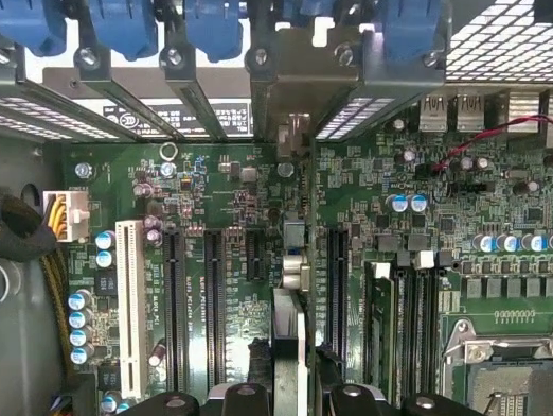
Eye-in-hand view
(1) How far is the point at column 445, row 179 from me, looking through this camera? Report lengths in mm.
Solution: Around 211 millimetres.
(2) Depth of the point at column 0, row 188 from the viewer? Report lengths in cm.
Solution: Around 16.6 centimetres.
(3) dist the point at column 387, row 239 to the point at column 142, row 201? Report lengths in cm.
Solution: Around 12.3 centimetres.
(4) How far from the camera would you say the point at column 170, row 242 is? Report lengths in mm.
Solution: Around 203 millimetres.
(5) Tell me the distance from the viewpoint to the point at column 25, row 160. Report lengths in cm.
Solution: Around 18.3 centimetres.
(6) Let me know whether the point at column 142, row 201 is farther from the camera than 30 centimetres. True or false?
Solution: False.
